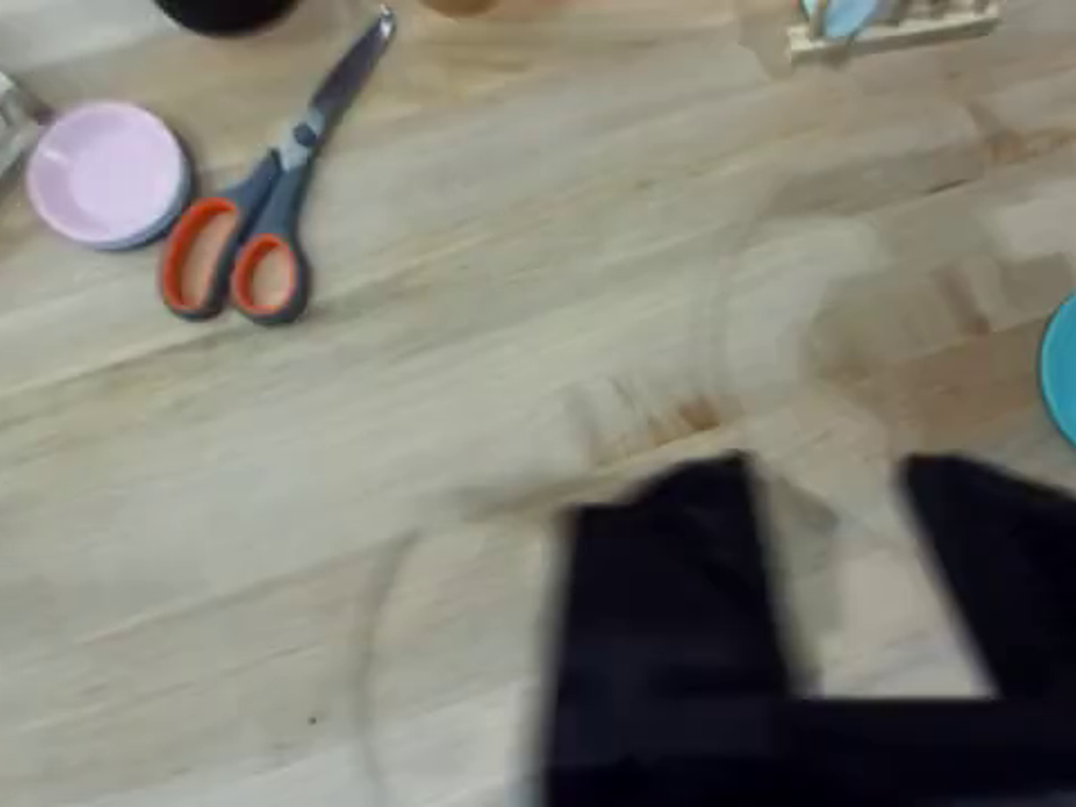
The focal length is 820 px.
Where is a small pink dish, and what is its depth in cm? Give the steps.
Location: (106, 173)
Endpoints: (44, 132), (176, 220)
Span in pixels = √((176 - 44)² + (220 - 132)²) = 159 px
True span ≈ 8.6 cm
Distance from the camera = focal length × true span / span in pixels = 820 × 8.6 / 159 = 44.4 cm
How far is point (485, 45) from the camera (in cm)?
48.0
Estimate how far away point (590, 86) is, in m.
0.48
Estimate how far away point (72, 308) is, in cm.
44.5
